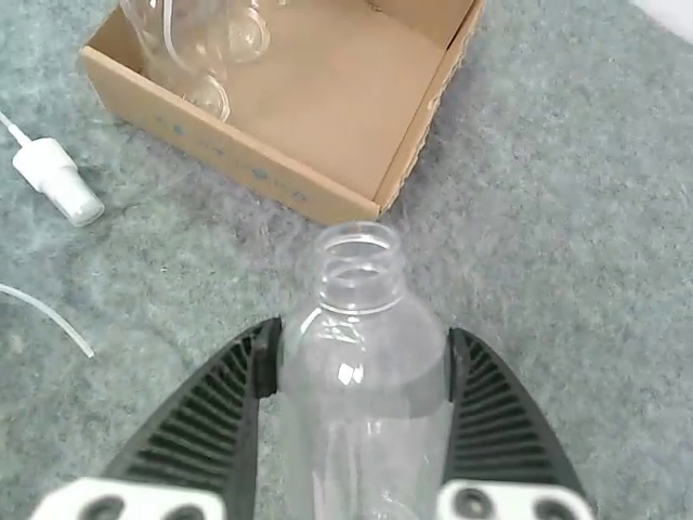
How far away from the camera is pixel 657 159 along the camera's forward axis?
0.38 metres

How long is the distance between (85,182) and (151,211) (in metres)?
0.04

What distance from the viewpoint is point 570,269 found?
0.33 metres

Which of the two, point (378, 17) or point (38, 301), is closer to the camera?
point (38, 301)

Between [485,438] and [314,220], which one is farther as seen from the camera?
[314,220]

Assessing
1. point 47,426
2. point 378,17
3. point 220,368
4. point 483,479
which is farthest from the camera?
point 378,17

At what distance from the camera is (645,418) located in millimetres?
312

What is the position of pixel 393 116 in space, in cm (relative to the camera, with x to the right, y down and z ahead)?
(2.5, -10.0, 33.6)

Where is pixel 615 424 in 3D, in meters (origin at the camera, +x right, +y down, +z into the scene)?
(0.162, 0.102, 0.306)

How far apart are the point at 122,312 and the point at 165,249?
40mm

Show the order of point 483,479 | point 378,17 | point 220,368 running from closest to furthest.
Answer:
1. point 483,479
2. point 220,368
3. point 378,17

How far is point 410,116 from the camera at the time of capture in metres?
0.34

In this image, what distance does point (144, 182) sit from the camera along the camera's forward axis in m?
0.28

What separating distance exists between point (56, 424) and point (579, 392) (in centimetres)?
29.2

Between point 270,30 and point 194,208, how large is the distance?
0.450 ft

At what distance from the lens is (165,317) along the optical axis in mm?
260

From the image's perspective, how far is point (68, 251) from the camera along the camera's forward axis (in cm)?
26.0

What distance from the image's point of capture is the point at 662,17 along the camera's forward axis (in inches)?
16.46

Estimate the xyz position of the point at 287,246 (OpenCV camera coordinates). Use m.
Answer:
(-0.041, -0.009, 0.287)

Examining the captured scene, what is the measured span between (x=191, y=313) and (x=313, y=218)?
0.282ft

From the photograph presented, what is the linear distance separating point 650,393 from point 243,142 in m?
0.30

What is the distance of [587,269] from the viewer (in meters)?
0.33
